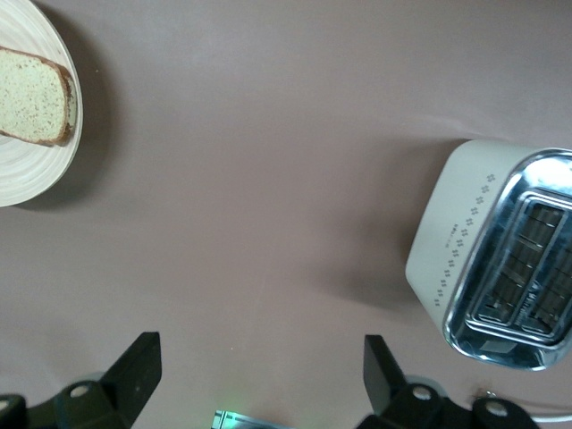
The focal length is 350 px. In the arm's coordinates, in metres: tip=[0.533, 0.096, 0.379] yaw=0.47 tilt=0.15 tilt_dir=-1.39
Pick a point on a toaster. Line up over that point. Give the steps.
Toaster: pixel (489, 268)
Where the gripper would land: (289, 191)
Gap right in the picture ≈ 0.218 m
Gap up in the picture ≈ -0.049 m
Picture right, in the arm's axes = (cos(yaw), sin(yaw)) = (cos(0.47), sin(0.47)) = (0.892, 0.453)
Picture up, in the arm's axes = (-sin(yaw), cos(yaw)) = (-0.453, 0.892)
Move = gap right × picture right + gap up × picture up = 0.218 × (0.892, 0.453) + (-0.049) × (-0.453, 0.892) = (0.217, 0.055) m
Goal = tip + move = (0.533, 0.096) + (0.217, 0.055) = (0.750, 0.151) m
Distance to move = √(0.217² + 0.055²) = 0.224 m
Lined up to begin with (within 0.02 m)? 0.224 ≥ 0.02, so no
